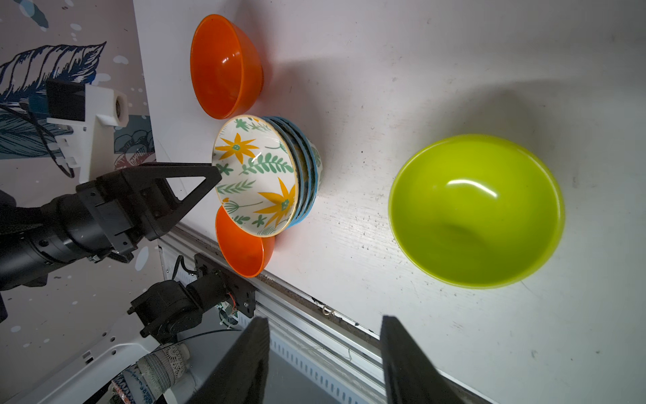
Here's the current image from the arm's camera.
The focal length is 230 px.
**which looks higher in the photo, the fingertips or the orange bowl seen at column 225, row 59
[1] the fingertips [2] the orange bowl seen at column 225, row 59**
2

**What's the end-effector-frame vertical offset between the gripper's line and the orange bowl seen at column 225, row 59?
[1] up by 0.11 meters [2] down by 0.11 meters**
1

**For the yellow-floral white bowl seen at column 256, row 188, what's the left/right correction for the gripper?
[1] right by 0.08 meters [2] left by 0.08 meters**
2

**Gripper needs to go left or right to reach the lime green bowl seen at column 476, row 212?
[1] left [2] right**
2

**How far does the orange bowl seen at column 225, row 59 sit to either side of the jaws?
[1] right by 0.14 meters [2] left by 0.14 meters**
2

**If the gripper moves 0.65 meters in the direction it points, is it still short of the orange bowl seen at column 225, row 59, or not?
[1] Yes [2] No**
2

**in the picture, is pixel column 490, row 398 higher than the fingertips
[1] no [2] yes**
1

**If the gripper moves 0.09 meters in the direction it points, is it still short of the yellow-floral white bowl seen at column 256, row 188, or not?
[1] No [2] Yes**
2

